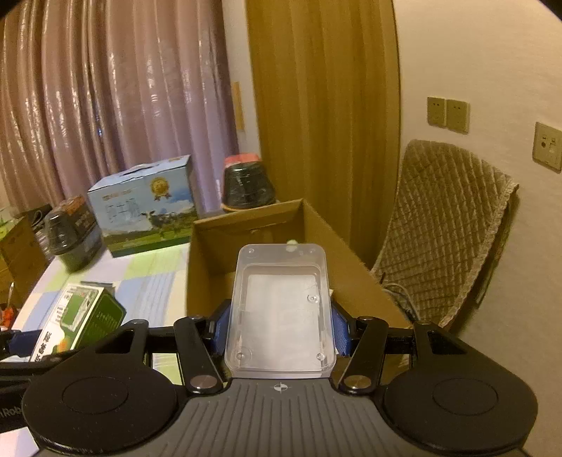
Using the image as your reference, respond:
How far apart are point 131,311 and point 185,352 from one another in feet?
1.561

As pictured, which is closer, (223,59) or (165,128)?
(223,59)

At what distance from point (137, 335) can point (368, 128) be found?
885 mm

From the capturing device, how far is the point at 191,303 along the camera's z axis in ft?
0.922

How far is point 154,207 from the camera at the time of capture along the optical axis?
22.87 inches

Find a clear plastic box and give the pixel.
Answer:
(281, 309)

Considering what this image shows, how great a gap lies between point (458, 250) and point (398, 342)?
2.126 feet

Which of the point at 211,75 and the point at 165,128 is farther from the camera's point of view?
the point at 165,128

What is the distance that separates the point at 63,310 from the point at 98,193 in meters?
0.503

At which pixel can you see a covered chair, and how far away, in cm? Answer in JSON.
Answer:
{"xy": [446, 229], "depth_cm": 61.8}

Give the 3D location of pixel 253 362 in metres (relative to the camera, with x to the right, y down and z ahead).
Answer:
(-0.011, 0.051, 0.104)

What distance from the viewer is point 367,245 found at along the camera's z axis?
1030 millimetres

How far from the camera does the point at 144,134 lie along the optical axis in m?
1.335

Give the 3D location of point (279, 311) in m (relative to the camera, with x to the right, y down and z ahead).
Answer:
(0.000, 0.032, 0.122)

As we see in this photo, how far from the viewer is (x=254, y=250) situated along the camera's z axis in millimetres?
150

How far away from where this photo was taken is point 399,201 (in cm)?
80.9

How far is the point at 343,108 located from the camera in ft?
2.384

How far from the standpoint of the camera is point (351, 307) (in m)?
0.361

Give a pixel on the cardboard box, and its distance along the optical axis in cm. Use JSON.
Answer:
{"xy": [246, 229], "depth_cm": 48.6}

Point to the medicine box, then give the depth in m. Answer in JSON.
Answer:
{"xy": [81, 316], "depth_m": 0.138}
